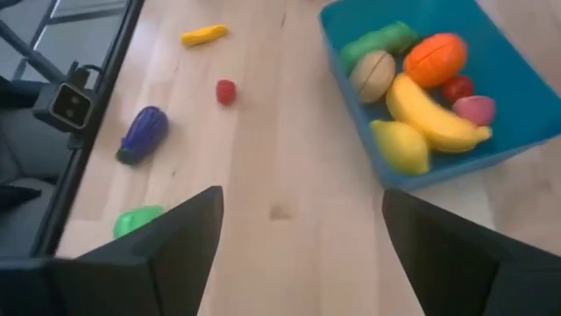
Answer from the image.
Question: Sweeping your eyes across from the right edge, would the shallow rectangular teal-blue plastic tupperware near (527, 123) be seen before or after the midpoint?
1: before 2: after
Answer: 1

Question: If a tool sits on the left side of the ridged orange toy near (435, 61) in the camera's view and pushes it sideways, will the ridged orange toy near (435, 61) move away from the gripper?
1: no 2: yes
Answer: 2

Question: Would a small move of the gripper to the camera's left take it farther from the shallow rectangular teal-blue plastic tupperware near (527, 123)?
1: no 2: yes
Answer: 2

